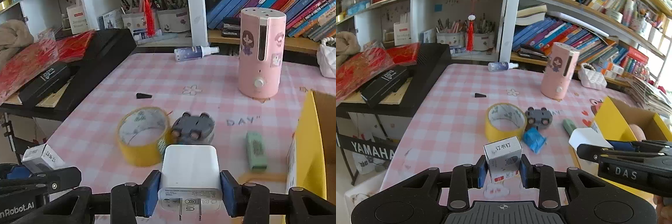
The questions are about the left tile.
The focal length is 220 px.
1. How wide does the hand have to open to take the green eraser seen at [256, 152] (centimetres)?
2.6
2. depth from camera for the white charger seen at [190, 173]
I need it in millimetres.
133
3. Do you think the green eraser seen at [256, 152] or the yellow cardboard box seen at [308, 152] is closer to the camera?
yellow cardboard box
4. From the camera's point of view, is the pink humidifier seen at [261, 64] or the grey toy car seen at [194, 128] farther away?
pink humidifier
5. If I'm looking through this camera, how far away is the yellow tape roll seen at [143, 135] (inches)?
14.1
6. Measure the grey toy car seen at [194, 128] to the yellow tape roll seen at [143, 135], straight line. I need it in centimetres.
10.5
